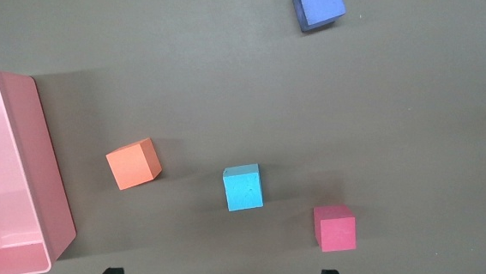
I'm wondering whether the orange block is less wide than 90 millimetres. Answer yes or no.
yes
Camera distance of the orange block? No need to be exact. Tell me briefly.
Estimated at 533 millimetres.
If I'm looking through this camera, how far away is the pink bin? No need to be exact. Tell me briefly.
The pink bin sits about 612 millimetres away.
